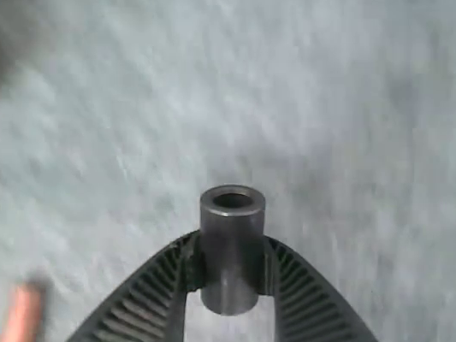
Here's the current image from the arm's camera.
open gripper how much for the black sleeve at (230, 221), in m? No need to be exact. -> 0.02 m
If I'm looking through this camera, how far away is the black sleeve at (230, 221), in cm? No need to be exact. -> 11 cm
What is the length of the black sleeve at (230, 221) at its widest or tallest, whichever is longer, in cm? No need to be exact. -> 4 cm
